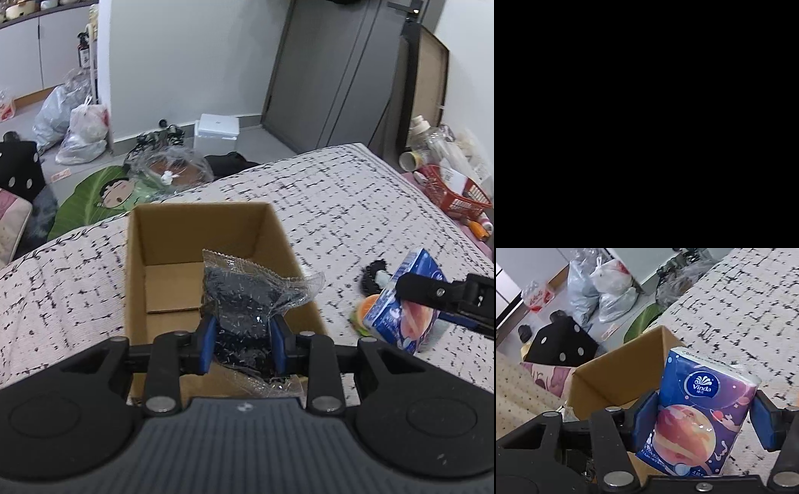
How far from the camera would you say the blue tissue pack at [699, 412] is?
A. 0.13 m
B. 0.21 m
A. 0.13 m
Given pixel [702, 248] and pixel [516, 441], return the one farther from the camera.
A. pixel [702, 248]
B. pixel [516, 441]
A. pixel [702, 248]
Kindly provide the distance between pixel [604, 315] and pixel [662, 460].
A. 1.39 m
B. 0.78 m
C. 4.38 m
D. 2.47 m
A. 1.39 m
the depth at pixel [662, 460]?
A. 0.08 m
B. 0.04 m
C. 0.14 m
C. 0.14 m
Can you measure the blue tissue pack at [699, 412] to pixel [640, 323]?
A. 1.22 m
B. 2.52 m
C. 5.23 m
D. 10.83 m
A. 1.22 m
